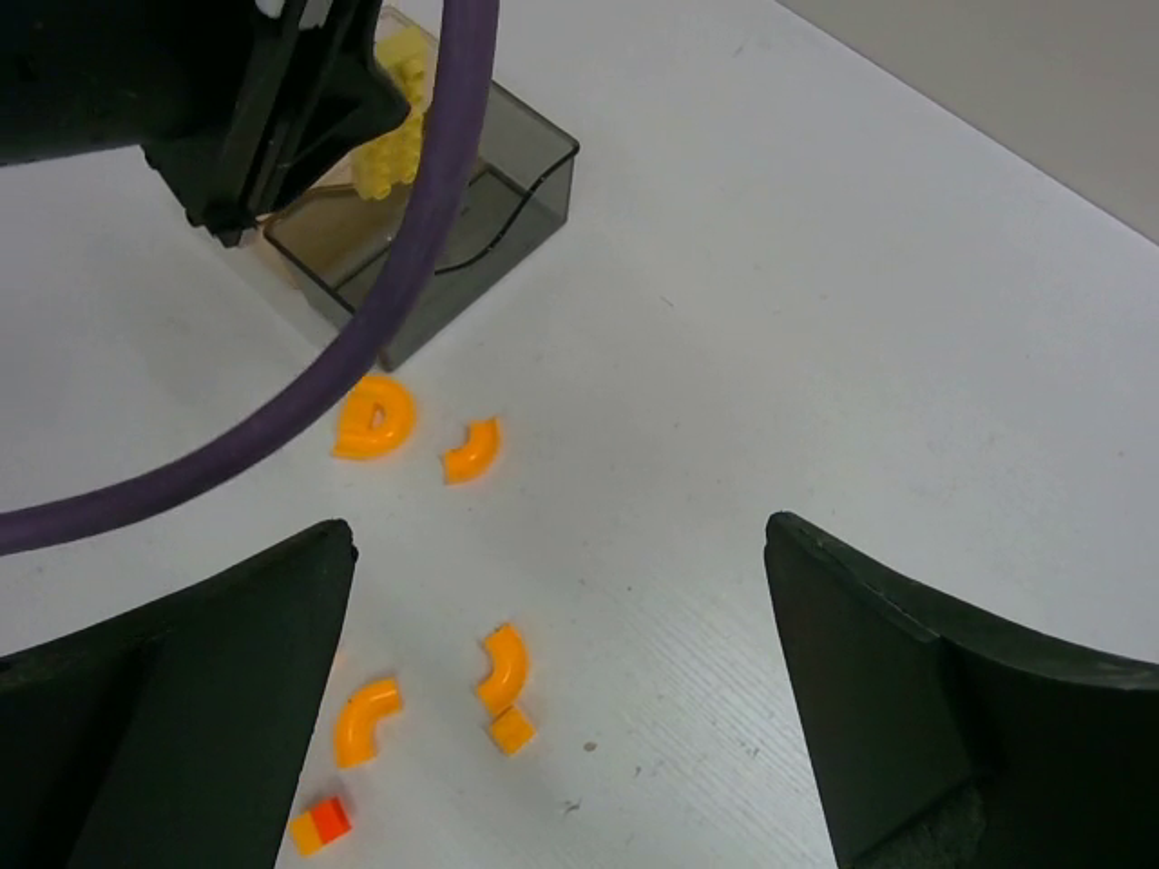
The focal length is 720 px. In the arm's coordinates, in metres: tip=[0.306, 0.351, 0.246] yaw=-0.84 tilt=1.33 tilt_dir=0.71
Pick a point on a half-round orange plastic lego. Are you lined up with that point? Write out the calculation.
Half-round orange plastic lego: pixel (500, 688)
Spot straight below the gripper: (545, 680)
Gap right in the image ≈ -0.022 m
Gap up in the image ≈ -0.005 m
Image right, in the arm's axes = (cos(yaw), sin(yaw)) = (cos(-0.84), sin(-0.84)) = (0.667, -0.745)
Image up, in the arm's axes = (-sin(yaw), cos(yaw)) = (0.745, 0.667)
Move = gap right × image right + gap up × image up = -0.022 × (0.667, -0.745) + (-0.005) × (0.745, 0.667) = (-0.018, 0.013) m
Goal = tip + move = (0.306, 0.351) + (-0.018, 0.013) = (0.288, 0.364) m
Distance to move = √((-0.018)² + 0.013²) = 0.022 m
Lined up (within 0.02 m)? 0.022 ≥ 0.02, so no
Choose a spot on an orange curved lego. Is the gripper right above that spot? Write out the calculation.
Orange curved lego: pixel (381, 697)
Spot straight below the gripper: (545, 680)
Gap right in the image ≈ -0.077 m
Gap up in the image ≈ -0.009 m
Image right, in the arm's axes = (cos(yaw), sin(yaw)) = (cos(-0.84), sin(-0.84)) = (0.667, -0.745)
Image up, in the arm's axes = (-sin(yaw), cos(yaw)) = (0.745, 0.667)
Move = gap right × image right + gap up × image up = -0.077 × (0.667, -0.745) + (-0.009) × (0.745, 0.667) = (-0.058, 0.051) m
Goal = tip + move = (0.306, 0.351) + (-0.058, 0.051) = (0.248, 0.402) m
Distance to move = √((-0.058)² + 0.051²) = 0.077 m
Lined up (within 0.02 m)? 0.077 ≥ 0.02, so no
